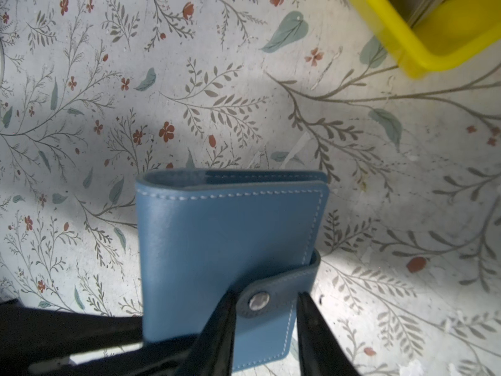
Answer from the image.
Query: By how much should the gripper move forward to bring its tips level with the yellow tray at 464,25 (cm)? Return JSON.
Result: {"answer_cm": 6.9}
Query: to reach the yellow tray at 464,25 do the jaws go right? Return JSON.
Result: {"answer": true}
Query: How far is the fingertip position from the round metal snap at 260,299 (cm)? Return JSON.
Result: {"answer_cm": 0.8}
